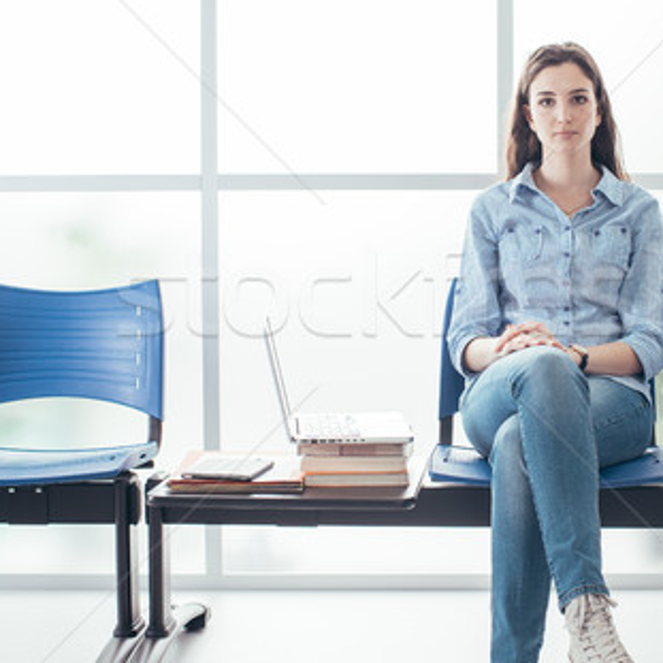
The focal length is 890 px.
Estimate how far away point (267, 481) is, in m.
1.902
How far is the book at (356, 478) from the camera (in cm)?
190.8
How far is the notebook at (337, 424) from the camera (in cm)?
197.9
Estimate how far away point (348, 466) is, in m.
1.915
